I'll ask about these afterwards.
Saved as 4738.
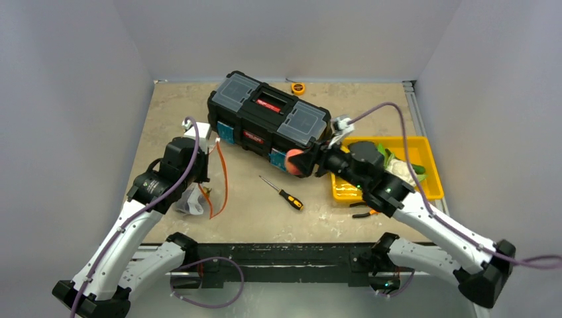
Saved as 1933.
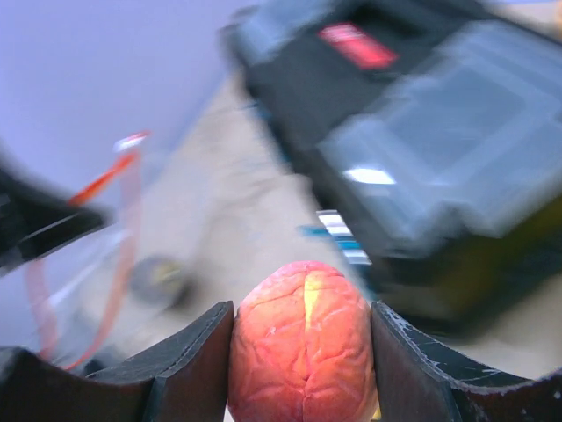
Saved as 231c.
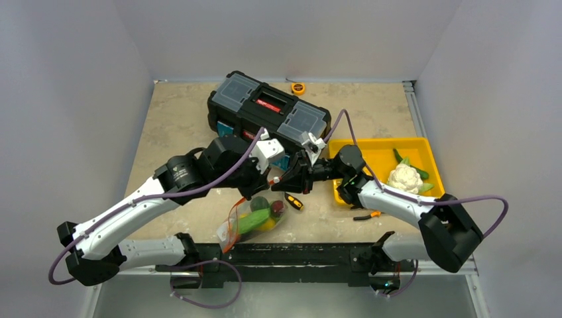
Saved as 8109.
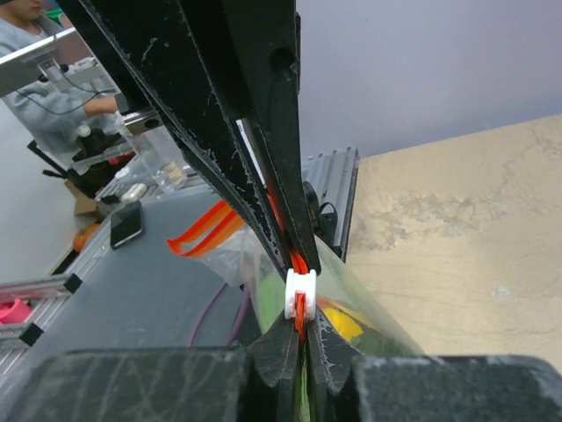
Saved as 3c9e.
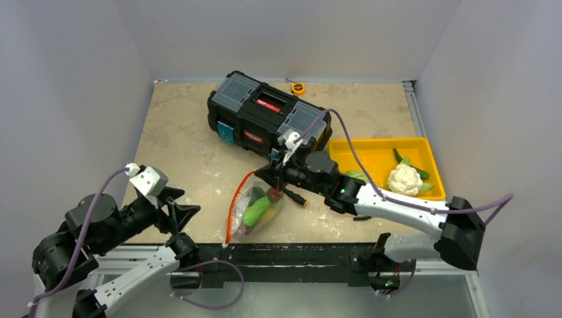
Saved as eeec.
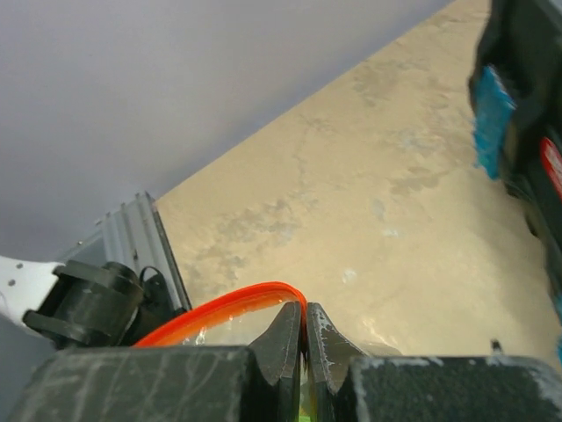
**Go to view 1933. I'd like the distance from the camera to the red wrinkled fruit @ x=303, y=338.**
12.6 centimetres

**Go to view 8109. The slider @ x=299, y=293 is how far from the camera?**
13.4 centimetres

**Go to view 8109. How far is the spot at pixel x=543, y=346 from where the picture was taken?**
32.2 centimetres

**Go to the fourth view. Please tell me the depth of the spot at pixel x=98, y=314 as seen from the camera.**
63.5 centimetres

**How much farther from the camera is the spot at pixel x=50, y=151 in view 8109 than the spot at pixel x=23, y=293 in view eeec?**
133.6 centimetres

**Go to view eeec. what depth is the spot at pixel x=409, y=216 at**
43.3 centimetres

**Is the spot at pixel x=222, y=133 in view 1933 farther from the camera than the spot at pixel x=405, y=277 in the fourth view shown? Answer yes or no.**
yes

